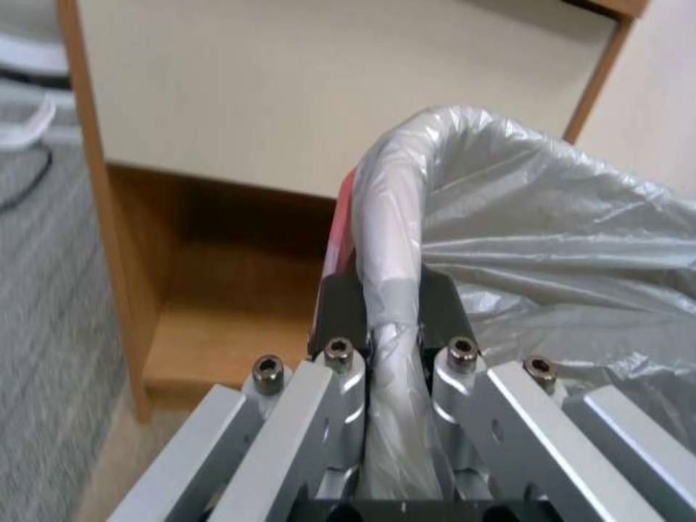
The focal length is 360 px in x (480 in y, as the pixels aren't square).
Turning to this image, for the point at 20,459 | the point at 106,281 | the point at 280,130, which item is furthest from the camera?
the point at 106,281

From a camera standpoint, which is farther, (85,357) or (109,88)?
(85,357)

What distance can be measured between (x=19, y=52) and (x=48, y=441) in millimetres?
666

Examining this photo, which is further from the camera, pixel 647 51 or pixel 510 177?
pixel 647 51

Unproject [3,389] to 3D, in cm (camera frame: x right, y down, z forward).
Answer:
(-40.9, 11.6, 41.6)

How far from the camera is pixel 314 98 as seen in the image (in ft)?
0.849

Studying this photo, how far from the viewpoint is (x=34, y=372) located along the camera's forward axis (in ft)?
1.432

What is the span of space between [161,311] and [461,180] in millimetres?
423

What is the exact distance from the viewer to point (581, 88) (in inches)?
10.75

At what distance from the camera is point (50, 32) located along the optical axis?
2.385 ft

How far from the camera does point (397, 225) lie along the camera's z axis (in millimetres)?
104

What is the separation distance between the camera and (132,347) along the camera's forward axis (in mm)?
369

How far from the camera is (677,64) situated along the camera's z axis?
2.063ft

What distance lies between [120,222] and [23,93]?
72.9 centimetres

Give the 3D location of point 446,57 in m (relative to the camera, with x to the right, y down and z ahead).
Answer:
(0.070, -0.109, 0.254)

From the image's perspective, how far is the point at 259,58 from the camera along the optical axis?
0.787 ft

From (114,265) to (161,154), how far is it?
0.105 meters

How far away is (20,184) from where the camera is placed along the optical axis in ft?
2.035

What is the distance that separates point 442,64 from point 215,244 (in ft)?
1.334

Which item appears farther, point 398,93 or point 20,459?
point 20,459

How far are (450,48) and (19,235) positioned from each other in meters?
0.671

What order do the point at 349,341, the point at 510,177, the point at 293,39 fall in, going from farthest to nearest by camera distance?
the point at 293,39 > the point at 510,177 > the point at 349,341

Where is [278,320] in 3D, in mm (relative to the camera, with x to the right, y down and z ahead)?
(-96, 62, 485)
